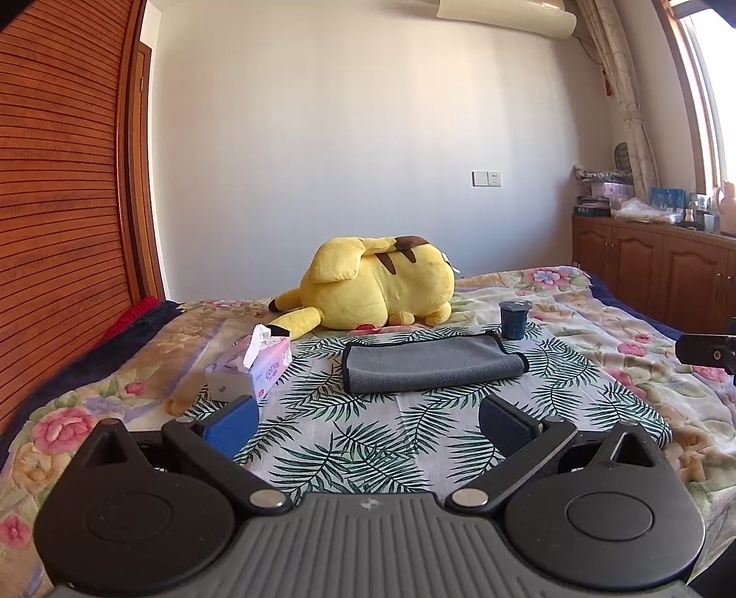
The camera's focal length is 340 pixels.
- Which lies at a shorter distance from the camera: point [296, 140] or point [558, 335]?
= point [558, 335]
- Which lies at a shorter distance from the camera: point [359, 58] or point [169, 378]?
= point [169, 378]
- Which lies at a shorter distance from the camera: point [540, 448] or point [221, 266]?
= point [540, 448]
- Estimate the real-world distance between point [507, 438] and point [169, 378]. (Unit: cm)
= 61.6
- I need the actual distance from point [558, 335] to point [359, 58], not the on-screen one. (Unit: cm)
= 167.3
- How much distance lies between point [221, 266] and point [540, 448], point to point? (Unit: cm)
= 191.4
